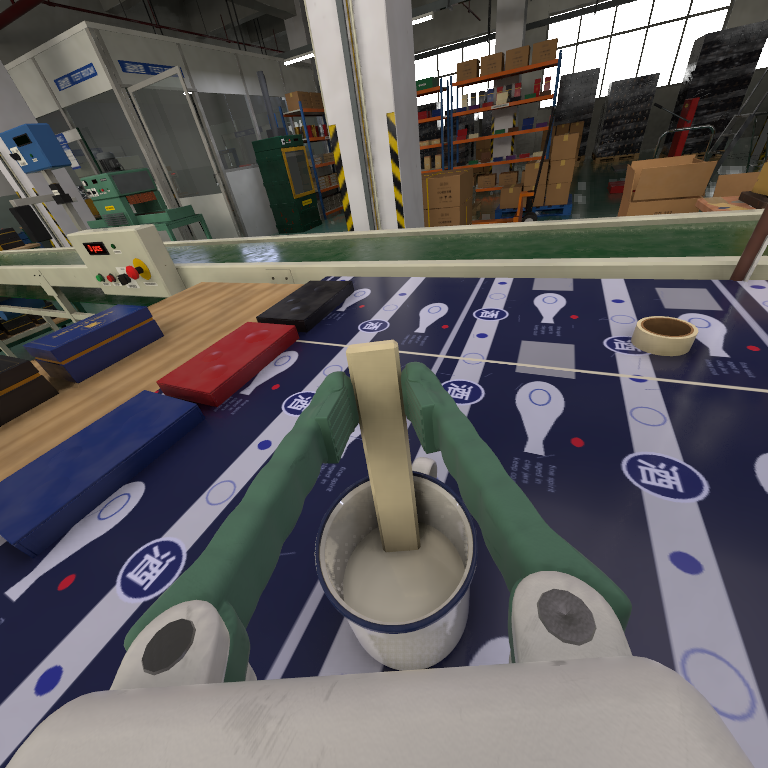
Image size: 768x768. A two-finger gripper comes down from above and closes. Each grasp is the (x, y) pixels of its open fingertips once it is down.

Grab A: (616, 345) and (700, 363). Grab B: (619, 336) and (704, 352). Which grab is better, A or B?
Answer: B

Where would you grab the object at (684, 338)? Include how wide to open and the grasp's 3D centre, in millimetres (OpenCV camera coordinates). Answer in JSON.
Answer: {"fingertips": [[623, 333], [703, 348]], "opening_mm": 81, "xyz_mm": [350, -55, 412]}

